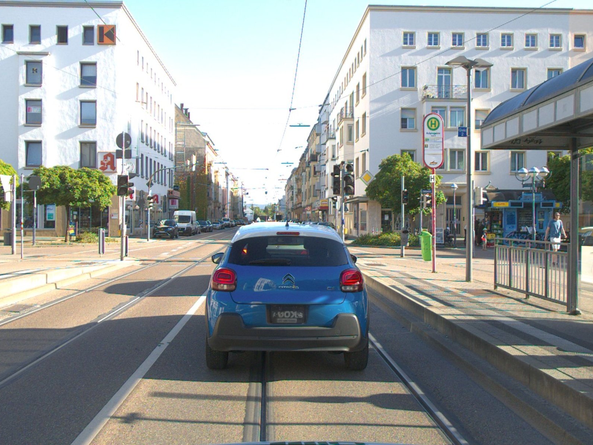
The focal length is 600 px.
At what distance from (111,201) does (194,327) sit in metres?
33.4

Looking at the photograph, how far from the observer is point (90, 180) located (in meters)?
38.4

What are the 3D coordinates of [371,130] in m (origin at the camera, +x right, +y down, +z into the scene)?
(6.09, -7.08, 48.46)

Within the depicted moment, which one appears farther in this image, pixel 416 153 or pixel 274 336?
pixel 416 153

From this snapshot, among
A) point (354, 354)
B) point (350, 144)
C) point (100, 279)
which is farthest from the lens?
point (350, 144)

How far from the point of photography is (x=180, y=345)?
7.27 meters

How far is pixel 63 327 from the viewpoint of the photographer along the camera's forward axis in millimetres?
8595

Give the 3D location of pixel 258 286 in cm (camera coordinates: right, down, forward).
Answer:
(-37, 59, 584)

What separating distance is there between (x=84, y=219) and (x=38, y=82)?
1121 cm

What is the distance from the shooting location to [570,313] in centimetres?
839

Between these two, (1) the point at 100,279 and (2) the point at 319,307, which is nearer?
(2) the point at 319,307

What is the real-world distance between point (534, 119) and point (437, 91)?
4357cm

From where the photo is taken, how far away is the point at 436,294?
9928 millimetres

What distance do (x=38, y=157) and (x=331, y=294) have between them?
155 ft

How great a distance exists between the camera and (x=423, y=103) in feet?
158

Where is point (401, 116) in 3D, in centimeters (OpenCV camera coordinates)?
(859, -826, 4885)

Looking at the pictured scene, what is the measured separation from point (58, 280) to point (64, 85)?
3787 centimetres

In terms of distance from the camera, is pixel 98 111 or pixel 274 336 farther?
pixel 98 111

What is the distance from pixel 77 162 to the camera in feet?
155

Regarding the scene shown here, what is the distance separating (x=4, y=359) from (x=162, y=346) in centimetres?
173

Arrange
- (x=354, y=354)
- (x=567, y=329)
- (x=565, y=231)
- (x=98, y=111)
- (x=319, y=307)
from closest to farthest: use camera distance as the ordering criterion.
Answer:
(x=319, y=307) < (x=354, y=354) < (x=567, y=329) < (x=565, y=231) < (x=98, y=111)

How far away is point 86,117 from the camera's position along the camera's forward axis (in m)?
47.6

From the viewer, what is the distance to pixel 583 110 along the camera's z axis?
19.1 ft
